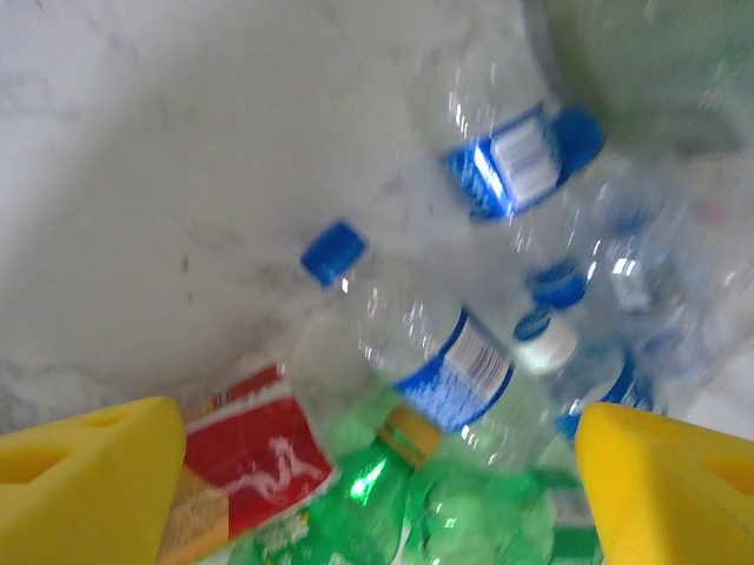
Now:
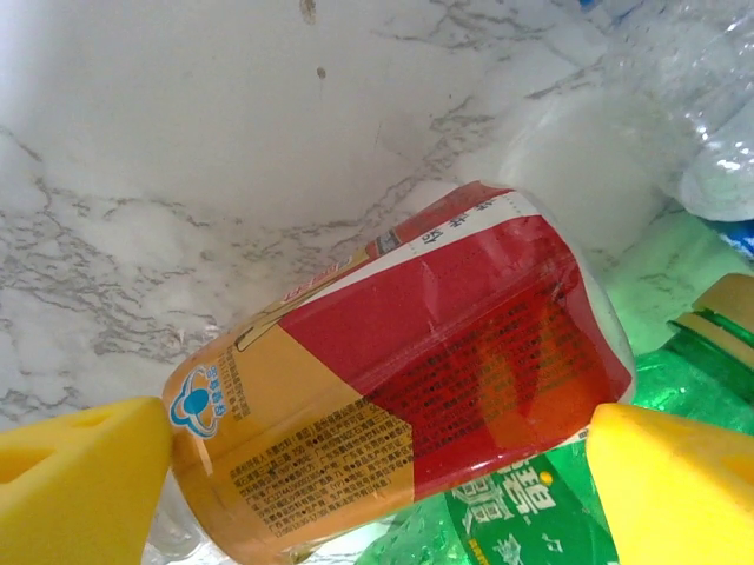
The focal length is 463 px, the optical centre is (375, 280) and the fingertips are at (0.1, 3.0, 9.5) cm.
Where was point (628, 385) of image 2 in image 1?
[329, 473]
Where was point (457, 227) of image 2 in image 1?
[257, 397]
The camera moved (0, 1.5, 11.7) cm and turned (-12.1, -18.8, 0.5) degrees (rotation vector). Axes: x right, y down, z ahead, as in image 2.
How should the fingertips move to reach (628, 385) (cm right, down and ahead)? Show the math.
Same point in image 1: (329, 473)
Lens distortion: small
Without the rotation = (329, 473) rotated by (12.1, 18.8, -0.5) degrees = (483, 368)
Parallax in x = 483 - 628 = -145 px
Pixels from centre = 483 - 375 = 108 px
Depth = (focal length · move right - pixels from centre · move ahead) / parallax = (463 · 0 - 108 · 11.7) / (-145) = (0 - 1263.6) / (-145) = -1263.6 / (-145) = 8.7 cm
Right of the camera = (x - centre x) · depth / focal length = (628 - 375) · 8.7 / 463 = 4.8 cm
Down from the camera = (y - centre y) · depth / focal length = (385 - 280) · 8.7 / 463 = 2.0 cm
From the fingertips = (right, down, depth) - fingertips = (4.8, 2.0, 8.7) - (0.1, 3.0, 9.5) = (4.7, -1.0, -0.8) cm
Between the fingers? maybe
